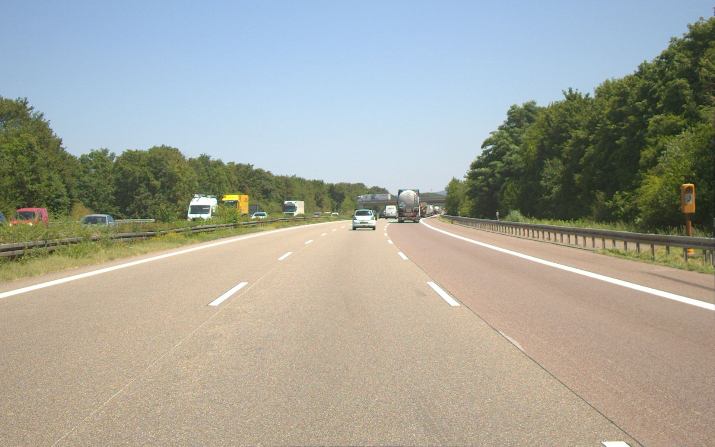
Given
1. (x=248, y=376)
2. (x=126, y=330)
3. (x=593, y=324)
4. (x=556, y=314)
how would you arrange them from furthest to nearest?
(x=556, y=314) → (x=593, y=324) → (x=126, y=330) → (x=248, y=376)

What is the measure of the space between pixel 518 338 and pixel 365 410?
5.64m

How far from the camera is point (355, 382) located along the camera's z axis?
36.4ft

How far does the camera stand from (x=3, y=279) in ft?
85.0

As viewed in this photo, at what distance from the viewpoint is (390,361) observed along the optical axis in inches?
498

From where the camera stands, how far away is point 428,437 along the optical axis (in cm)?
846

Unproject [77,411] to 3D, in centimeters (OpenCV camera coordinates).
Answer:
(-205, 141, 944)

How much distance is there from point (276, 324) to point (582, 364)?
5.31m

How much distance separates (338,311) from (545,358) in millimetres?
6122

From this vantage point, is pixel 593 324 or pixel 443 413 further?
pixel 593 324

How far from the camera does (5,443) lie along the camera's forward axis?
819 cm

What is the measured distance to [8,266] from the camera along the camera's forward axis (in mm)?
28155

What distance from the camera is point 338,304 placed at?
19980 mm

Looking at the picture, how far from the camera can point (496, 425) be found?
8.97 m

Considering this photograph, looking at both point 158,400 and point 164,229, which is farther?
point 164,229

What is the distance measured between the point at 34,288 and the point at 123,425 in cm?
1557

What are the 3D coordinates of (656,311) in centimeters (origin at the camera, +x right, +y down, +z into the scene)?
(448, 137, 1895)

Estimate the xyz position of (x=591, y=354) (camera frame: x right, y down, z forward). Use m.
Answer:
(2.48, 1.42, 13.40)

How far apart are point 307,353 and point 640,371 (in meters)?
3.45

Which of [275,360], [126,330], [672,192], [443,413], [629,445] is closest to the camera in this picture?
[629,445]

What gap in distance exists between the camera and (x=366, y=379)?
1127 centimetres

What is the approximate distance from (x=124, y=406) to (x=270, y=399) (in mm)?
1175

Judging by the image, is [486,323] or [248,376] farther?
[486,323]
